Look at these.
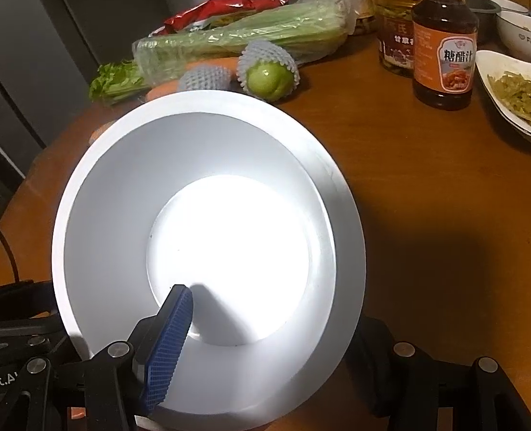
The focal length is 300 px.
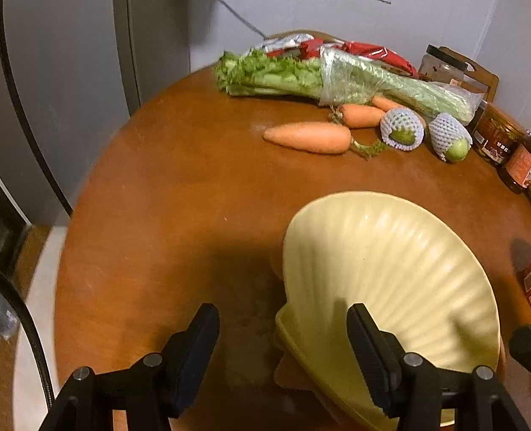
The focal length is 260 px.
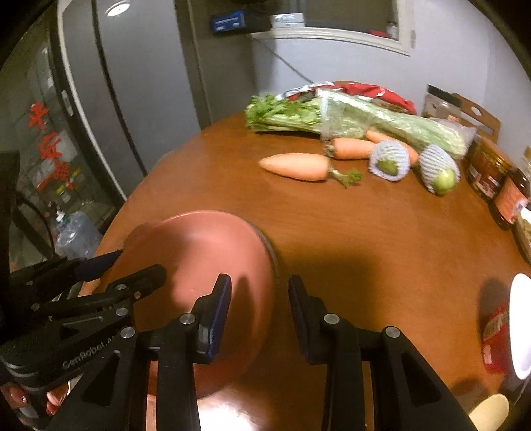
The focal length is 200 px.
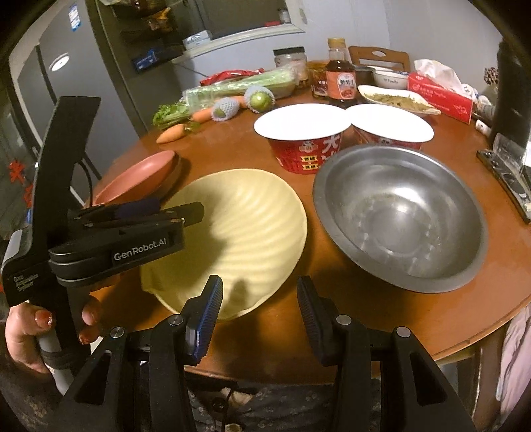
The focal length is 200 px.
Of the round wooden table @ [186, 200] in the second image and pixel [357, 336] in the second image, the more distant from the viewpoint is the round wooden table @ [186, 200] in the second image.
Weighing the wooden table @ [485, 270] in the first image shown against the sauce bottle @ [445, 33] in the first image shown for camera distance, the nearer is the wooden table.
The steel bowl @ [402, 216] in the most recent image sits 15.3 centimeters from the camera.
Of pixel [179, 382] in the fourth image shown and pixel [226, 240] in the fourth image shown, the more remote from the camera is pixel [226, 240] in the fourth image shown.
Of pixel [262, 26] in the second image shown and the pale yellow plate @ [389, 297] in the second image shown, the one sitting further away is pixel [262, 26] in the second image shown.
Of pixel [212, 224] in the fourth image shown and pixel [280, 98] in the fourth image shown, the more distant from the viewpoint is pixel [280, 98] in the fourth image shown.
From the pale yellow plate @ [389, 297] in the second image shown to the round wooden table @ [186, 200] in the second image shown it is 16.9 centimeters.
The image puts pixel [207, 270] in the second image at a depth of 17.0 centimeters.
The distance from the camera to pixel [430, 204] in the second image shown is 23.2 centimeters.
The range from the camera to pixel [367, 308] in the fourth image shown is 11.7 centimeters.
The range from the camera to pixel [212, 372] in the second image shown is 12.7 centimeters.
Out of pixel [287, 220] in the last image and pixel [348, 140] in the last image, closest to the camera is pixel [287, 220] in the last image.
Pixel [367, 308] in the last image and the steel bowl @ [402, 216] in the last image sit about 9.2 centimeters from each other.
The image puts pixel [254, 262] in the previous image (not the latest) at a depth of 14.3 centimeters.
